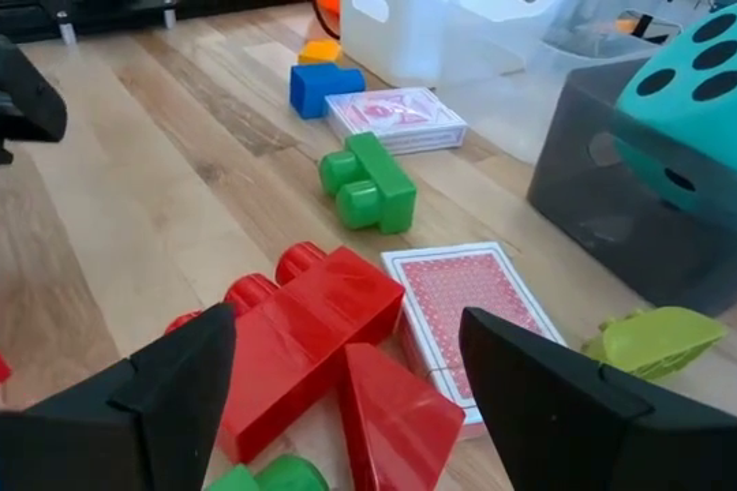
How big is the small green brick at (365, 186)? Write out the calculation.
Actual size ≈ 6.2 cm
Endpoints: (340, 152), (400, 232)
Size in pixels = √((400 - 340)² + (232 - 152)²) = 100 px
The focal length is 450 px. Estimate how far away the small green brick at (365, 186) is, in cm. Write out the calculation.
Distance = focal length · actual size / size in pixels = 450 · 6.2 / 100 = 27.9 cm
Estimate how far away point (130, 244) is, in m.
0.246
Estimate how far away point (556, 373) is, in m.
0.072
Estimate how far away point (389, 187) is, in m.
0.248
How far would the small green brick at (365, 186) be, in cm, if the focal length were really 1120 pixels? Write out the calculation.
Distance = focal length · actual size / size in pixels = 1120 · 6.2 / 100 = 69.4 cm
